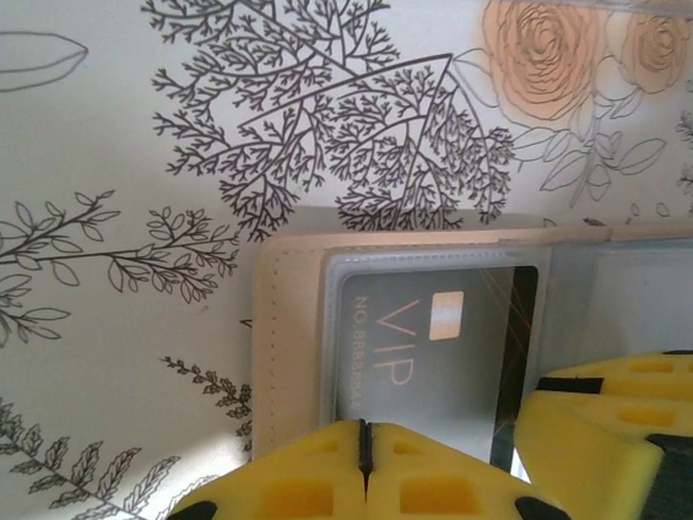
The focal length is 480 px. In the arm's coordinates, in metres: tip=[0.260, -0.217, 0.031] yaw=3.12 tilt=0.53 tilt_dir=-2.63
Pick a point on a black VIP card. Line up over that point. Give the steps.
Black VIP card: at (432, 341)
Spot straight below the gripper: (345, 425)
Gap right in the image ≈ 0.022 m
Gap up in the image ≈ 0.015 m
Image right, in the arm's axes = (cos(yaw), sin(yaw)) = (cos(3.12), sin(3.12)) = (-1.000, 0.022)
Image up, in the arm's axes = (-sin(yaw), cos(yaw)) = (-0.022, -1.000)
Move = gap right × image right + gap up × image up = 0.022 × (-1.000, 0.022) + 0.015 × (-0.022, -1.000) = (-0.022, -0.015) m
Goal = tip + move = (0.260, -0.217) + (-0.022, -0.015) = (0.238, -0.232) m
Length of the move = √((-0.022)² + (-0.015)²) = 0.027 m
Lined up already (within 0.02 m)? 0.027 ≥ 0.02, so no
